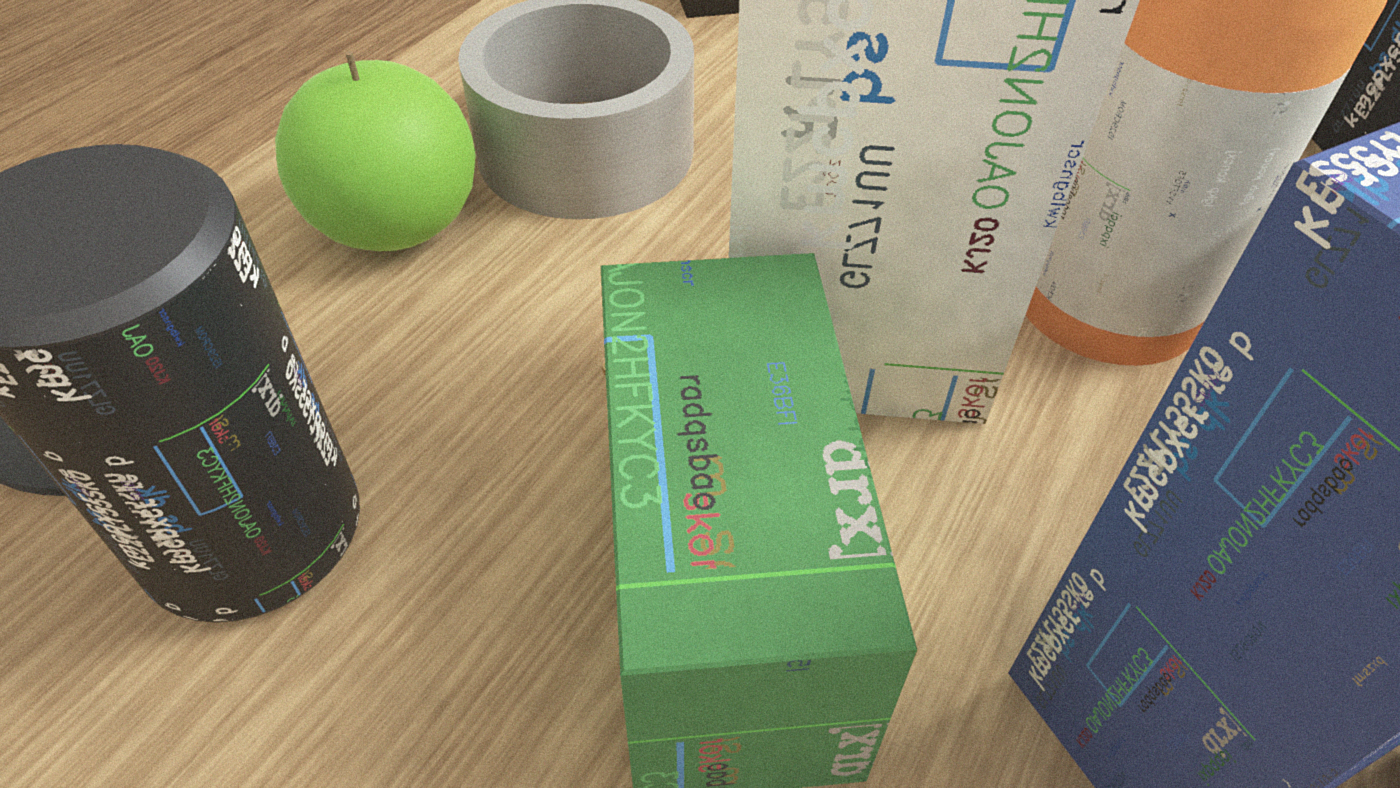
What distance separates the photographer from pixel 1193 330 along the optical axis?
0.351 meters

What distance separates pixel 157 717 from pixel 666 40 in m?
0.305

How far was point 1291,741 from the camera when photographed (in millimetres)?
190

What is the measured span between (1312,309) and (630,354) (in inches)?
5.93

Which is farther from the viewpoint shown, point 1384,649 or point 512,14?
point 512,14

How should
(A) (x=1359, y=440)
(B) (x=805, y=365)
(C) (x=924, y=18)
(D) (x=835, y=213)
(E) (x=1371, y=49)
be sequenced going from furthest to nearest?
(E) (x=1371, y=49) → (D) (x=835, y=213) → (B) (x=805, y=365) → (C) (x=924, y=18) → (A) (x=1359, y=440)

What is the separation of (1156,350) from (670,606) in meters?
0.230

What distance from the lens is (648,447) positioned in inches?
9.23

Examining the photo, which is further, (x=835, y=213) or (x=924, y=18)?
(x=835, y=213)

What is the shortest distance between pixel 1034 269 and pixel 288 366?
205 mm

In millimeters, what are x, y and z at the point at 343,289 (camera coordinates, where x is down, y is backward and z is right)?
(-40, -379, -136)

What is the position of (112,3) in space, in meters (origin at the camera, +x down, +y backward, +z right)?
(-0.887, -2.258, -1.334)

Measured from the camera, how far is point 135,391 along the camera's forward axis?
21.3cm

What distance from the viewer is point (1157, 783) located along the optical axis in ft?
0.765

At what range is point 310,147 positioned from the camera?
346 millimetres

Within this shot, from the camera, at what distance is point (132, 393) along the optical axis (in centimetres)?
21.3

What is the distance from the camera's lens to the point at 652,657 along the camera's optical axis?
0.655 feet
